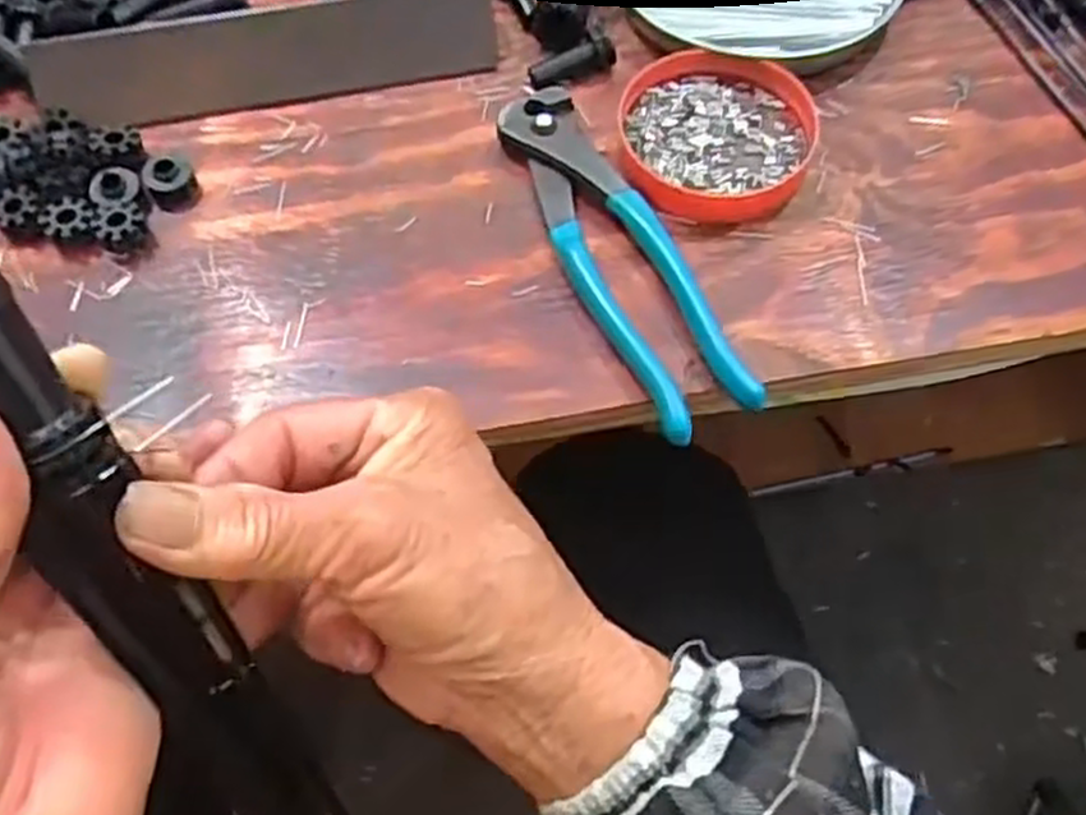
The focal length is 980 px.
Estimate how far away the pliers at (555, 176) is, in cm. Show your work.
Edge pixels: (545, 87), (744, 408)
Actual size across the line of sight ≈ 14.4 cm
Size in the image = √((744 − 545)² + (408 − 87)²) = 378 px
Depth = focal length × actual size ÷ size in the image = 980 × 14.4 ÷ 378 = 37.3 cm
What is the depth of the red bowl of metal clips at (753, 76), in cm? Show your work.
Edge pixels: (616, 129), (821, 129)
Actual size across the line of sight ≈ 8.3 cm
Size in the image = 821 − 616 = 205 px
Depth = focal length × actual size ÷ size in the image = 980 × 8.3 ÷ 205 = 39.7 cm
